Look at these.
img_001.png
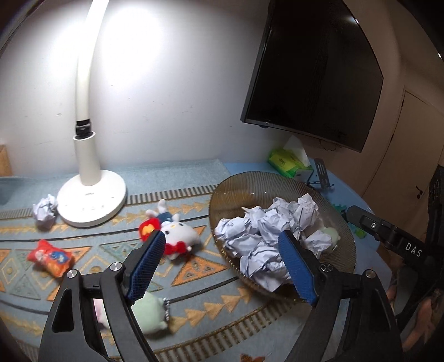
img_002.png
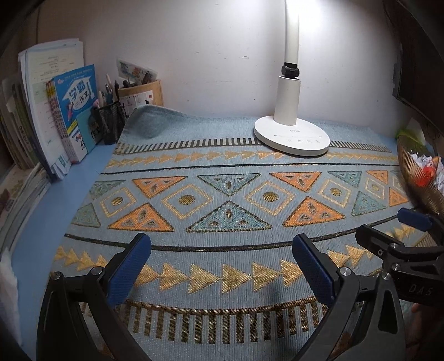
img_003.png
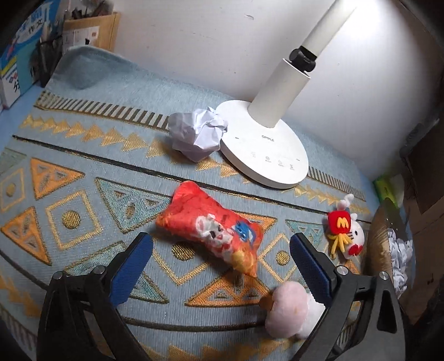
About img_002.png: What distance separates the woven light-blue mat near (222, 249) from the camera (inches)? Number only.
5.9
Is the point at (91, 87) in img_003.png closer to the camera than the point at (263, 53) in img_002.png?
yep
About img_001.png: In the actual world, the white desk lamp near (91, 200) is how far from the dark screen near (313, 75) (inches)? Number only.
21.8
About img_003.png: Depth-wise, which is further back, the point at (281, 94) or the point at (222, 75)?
point at (222, 75)
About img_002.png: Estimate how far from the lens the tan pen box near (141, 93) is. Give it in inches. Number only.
10.4
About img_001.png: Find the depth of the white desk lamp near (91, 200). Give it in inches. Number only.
9.5
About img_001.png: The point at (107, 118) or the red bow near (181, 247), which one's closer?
red bow near (181, 247)
